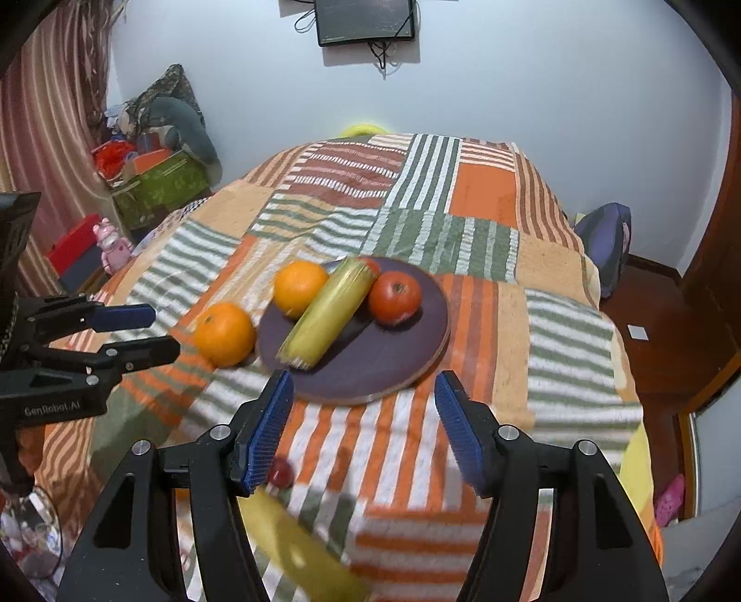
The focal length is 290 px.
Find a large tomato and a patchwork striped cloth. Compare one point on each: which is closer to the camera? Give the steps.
Large tomato: pixel (394, 297), depth ≈ 25.3 cm
Patchwork striped cloth: pixel (464, 210), depth ≈ 40.9 cm
Depths: 25.3 < 40.9
Closer to the camera: large tomato
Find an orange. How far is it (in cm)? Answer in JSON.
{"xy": [225, 335], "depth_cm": 24.3}
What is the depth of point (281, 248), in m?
0.398
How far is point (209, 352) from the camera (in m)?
0.244
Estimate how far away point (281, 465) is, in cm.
17.7
